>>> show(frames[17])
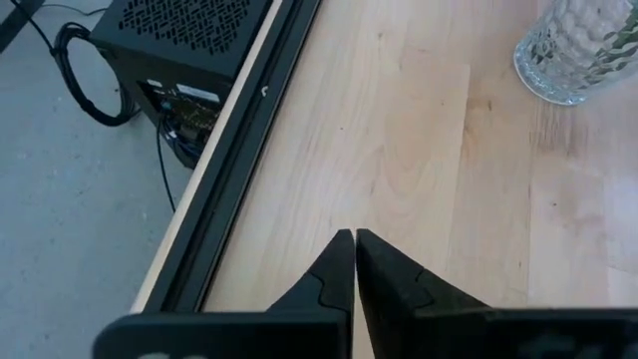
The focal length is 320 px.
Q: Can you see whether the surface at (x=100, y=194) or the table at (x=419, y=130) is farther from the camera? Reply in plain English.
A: Of the pair the surface at (x=100, y=194) and the table at (x=419, y=130), the one farther out is the surface at (x=100, y=194).
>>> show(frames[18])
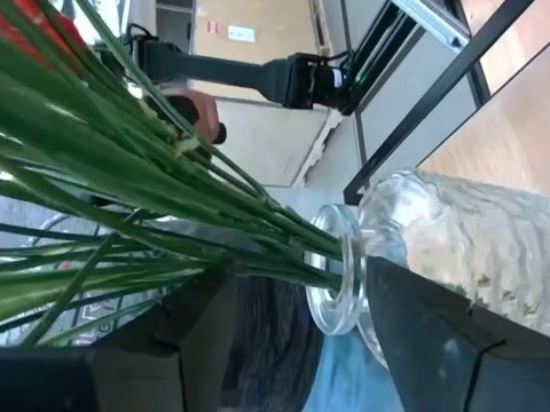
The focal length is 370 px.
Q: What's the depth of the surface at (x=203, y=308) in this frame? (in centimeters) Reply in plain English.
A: The depth of the surface at (x=203, y=308) is 7.1 cm.
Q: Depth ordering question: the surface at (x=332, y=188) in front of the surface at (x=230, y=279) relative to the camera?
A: nope
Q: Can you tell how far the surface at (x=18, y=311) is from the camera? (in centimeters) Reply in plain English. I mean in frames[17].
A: Along the camera's viewing axis, the surface at (x=18, y=311) is 83.8 cm out.
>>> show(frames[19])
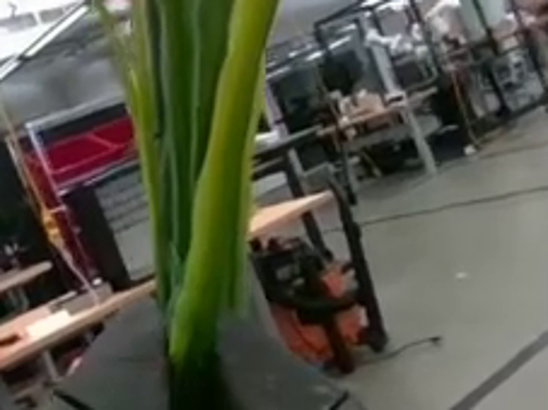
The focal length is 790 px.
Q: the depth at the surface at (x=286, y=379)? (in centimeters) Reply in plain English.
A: The distance from the camera to the surface at (x=286, y=379) is 8.0 cm.
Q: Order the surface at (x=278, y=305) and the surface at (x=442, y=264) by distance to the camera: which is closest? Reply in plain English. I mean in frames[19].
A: Measured from the camera, the closer of the surface at (x=278, y=305) and the surface at (x=442, y=264) is the surface at (x=278, y=305).
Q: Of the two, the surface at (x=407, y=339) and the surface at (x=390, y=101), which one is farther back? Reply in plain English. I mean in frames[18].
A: For the surface at (x=407, y=339) versus the surface at (x=390, y=101), the deeper object is the surface at (x=390, y=101).
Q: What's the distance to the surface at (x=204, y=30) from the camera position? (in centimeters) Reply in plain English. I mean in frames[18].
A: The camera depth at the surface at (x=204, y=30) is 283.4 cm.
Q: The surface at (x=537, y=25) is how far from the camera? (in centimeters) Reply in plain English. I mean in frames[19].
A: The surface at (x=537, y=25) sits 564.8 cm from the camera.
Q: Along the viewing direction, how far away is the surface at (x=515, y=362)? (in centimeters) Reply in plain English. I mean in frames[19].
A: The camera is separated from the surface at (x=515, y=362) by 303.2 cm.
